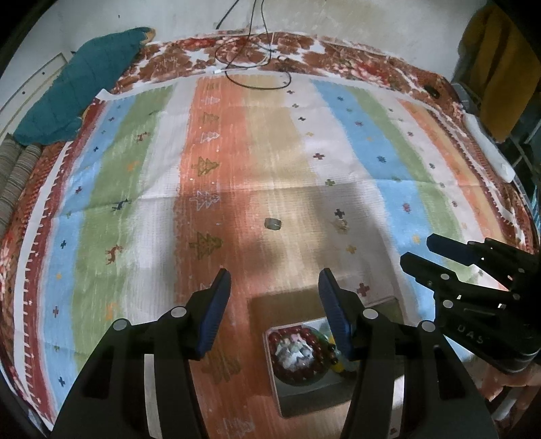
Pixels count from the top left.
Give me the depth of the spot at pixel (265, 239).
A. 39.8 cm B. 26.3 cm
B.
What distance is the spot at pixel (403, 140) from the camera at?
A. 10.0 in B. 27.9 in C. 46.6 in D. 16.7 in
D.
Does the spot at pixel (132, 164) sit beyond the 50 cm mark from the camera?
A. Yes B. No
B.
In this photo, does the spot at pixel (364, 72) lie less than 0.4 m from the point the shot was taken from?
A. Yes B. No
B.
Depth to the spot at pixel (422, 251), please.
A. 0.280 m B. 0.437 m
A.
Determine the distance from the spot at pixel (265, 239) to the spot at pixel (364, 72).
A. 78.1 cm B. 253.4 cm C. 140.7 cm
A.
